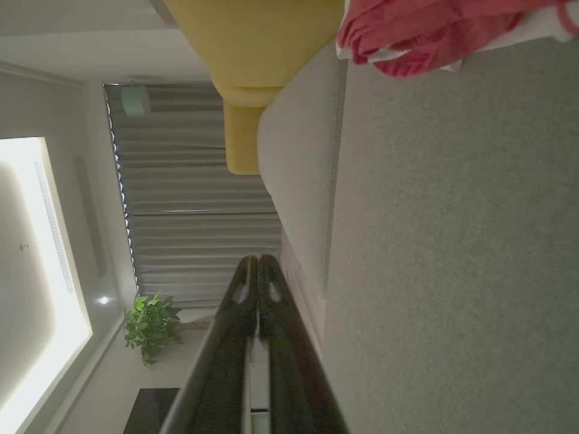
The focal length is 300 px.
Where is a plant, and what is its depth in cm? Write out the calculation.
Pixel: (151, 320)
Edge pixels: (150, 300), (154, 362)
Apparent size = √((154 - 150)² + (362 - 300)²) = 62 px
True size ≈ 69.8 cm
Depth = focal length × true size / apparent size = 300 × 69.8 / 62 = 337.7 cm
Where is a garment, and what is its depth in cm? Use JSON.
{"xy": [385, 28], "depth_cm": 13.1}
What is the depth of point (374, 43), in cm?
14.1
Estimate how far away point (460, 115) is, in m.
0.161
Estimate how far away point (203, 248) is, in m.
3.941
